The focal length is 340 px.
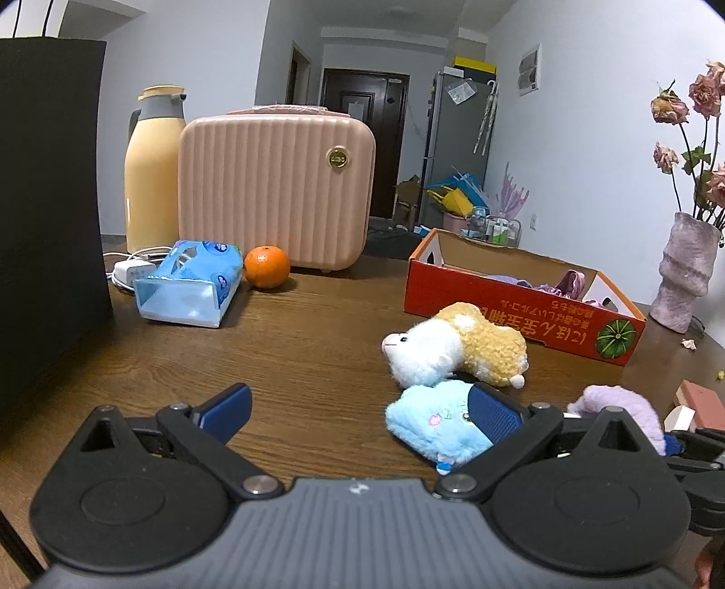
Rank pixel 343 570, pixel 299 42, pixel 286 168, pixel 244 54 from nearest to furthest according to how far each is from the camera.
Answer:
pixel 343 570
pixel 286 168
pixel 244 54
pixel 299 42

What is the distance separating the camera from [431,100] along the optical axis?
2.726 m

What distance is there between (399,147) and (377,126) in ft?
1.443

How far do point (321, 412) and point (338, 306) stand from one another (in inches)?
7.54

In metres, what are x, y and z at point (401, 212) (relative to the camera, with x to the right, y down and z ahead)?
(0.557, -1.235, 4.497)

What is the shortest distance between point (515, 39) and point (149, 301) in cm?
301.8

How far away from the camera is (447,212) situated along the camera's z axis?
2699 millimetres

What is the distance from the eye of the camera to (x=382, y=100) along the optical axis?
13.415 feet

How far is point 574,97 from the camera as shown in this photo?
121.5 centimetres

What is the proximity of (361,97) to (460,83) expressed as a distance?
2060mm

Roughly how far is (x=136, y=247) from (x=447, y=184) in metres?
2.608

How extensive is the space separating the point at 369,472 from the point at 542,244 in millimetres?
1789

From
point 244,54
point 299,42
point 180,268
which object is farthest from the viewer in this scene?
point 299,42

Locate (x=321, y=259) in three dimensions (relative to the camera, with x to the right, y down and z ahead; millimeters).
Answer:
(-59, -64, 501)

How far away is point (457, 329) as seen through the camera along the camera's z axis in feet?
0.988

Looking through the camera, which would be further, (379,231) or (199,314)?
(379,231)

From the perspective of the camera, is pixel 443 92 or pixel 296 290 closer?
pixel 296 290

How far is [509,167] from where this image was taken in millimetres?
2196

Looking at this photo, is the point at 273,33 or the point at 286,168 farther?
the point at 273,33

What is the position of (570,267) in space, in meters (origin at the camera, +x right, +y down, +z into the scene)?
(0.382, -0.065, 0.532)

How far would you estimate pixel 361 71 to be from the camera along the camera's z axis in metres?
3.909

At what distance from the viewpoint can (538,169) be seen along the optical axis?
5.606 ft

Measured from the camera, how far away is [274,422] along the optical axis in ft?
0.784
